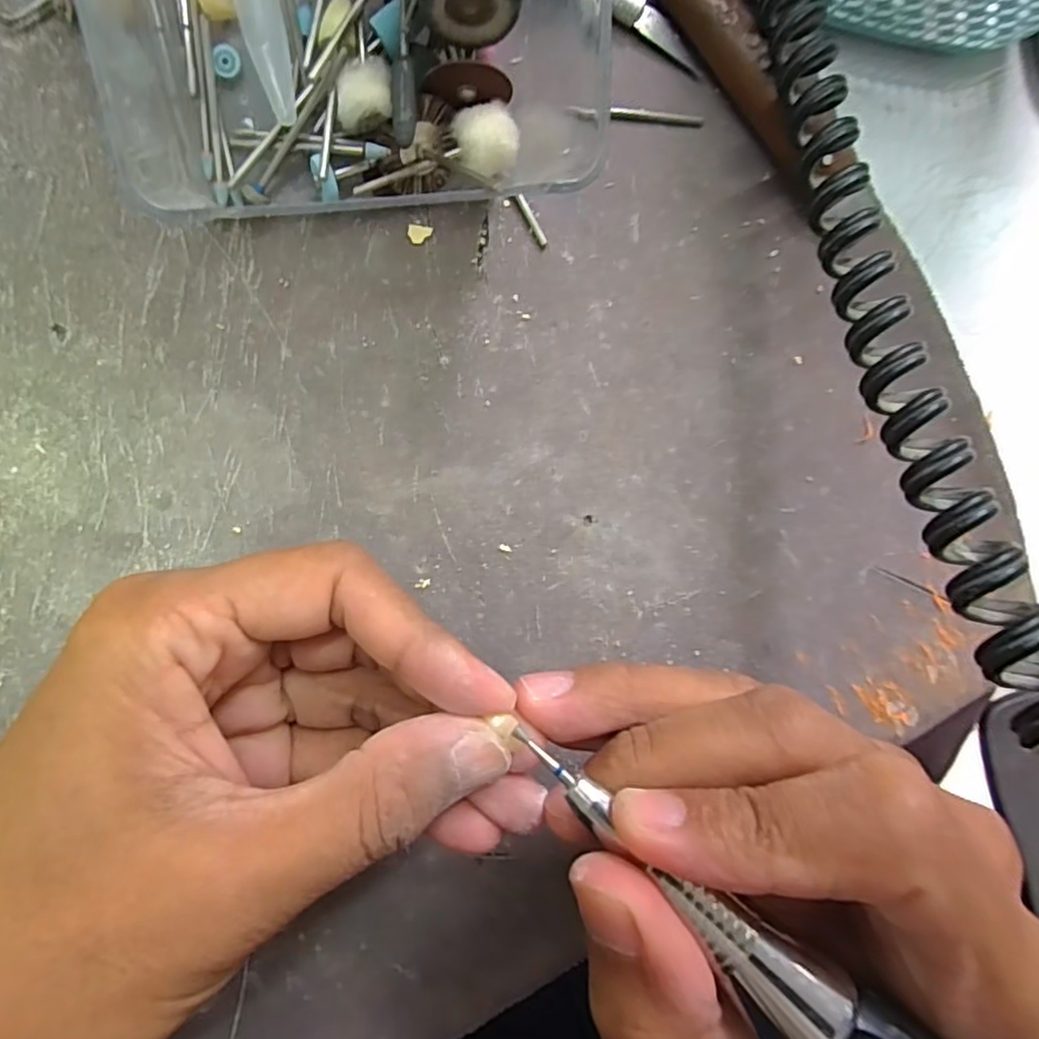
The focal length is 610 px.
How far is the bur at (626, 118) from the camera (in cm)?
19.1
